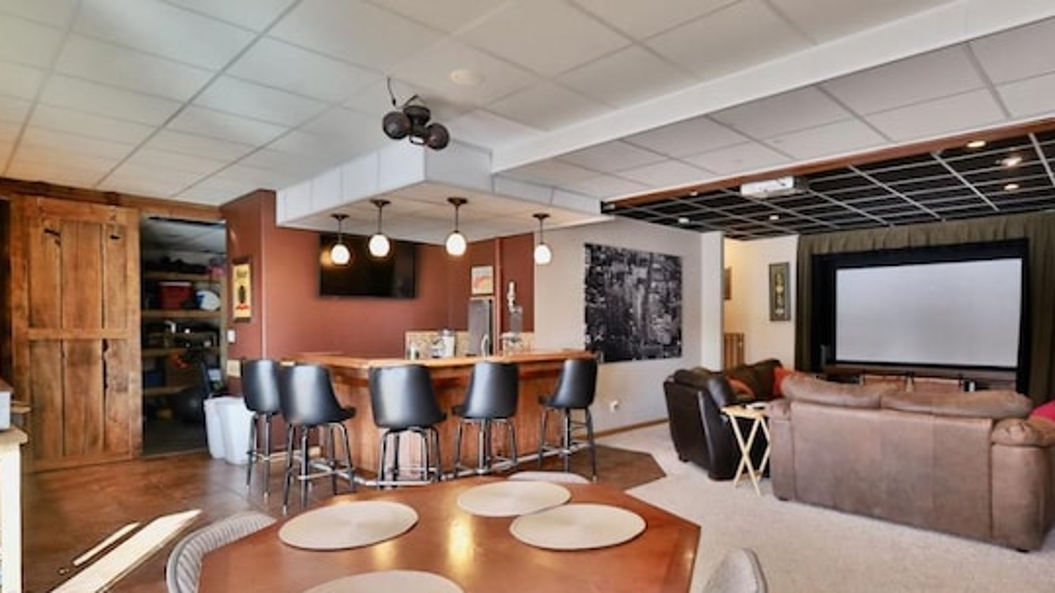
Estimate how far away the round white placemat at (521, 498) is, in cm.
197.9
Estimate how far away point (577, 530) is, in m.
1.70
